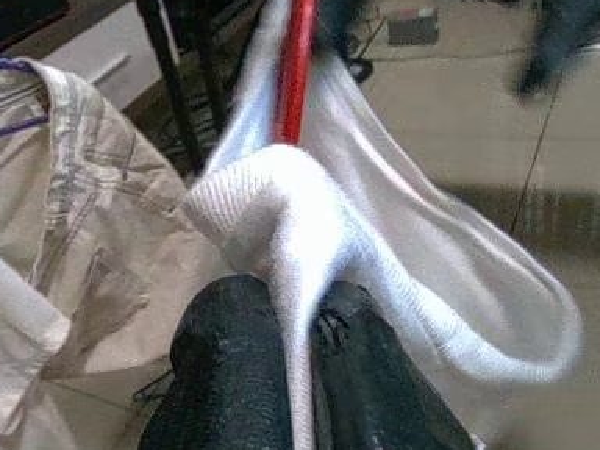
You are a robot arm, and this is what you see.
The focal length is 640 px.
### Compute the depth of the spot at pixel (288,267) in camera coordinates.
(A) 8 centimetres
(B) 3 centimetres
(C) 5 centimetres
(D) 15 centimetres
A

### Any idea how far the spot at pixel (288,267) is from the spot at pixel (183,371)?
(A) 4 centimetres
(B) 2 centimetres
B

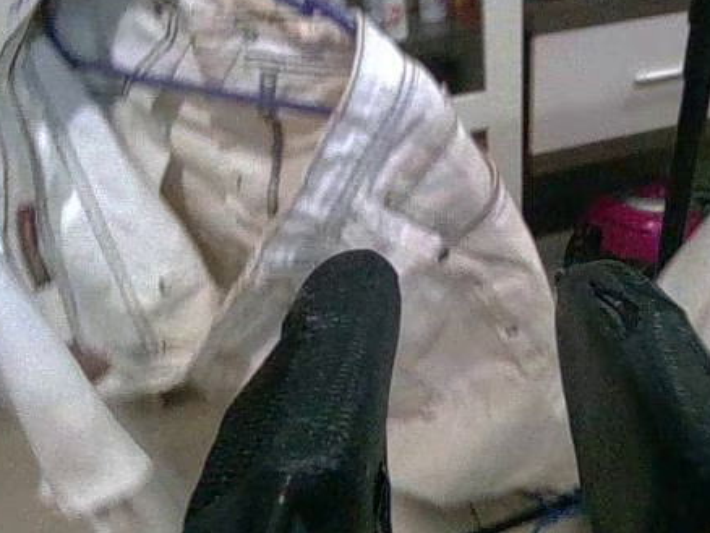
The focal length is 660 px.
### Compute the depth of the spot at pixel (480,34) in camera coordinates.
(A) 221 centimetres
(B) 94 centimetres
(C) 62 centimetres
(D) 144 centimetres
B

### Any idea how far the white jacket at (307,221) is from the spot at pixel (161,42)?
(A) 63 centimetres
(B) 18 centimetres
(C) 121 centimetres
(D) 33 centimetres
B

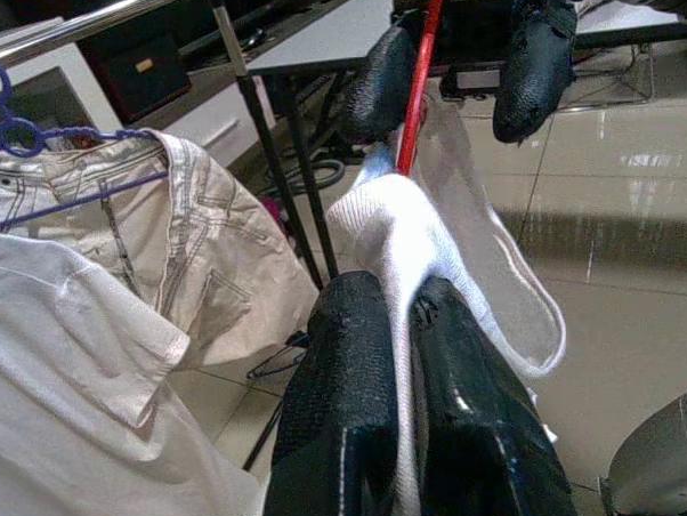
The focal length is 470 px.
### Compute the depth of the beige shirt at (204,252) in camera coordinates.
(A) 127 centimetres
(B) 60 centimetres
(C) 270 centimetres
B

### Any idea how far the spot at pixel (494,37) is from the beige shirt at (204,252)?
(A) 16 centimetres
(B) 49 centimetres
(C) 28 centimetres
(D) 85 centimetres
B

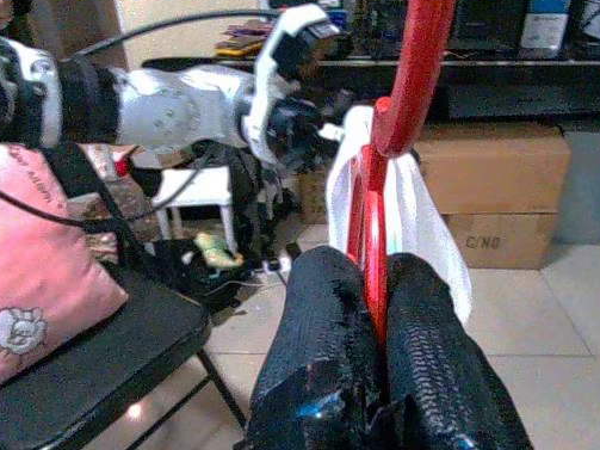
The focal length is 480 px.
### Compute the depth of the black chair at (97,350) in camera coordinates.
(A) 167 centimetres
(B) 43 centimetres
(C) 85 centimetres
C

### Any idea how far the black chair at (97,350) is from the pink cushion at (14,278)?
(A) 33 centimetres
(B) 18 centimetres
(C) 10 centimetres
B

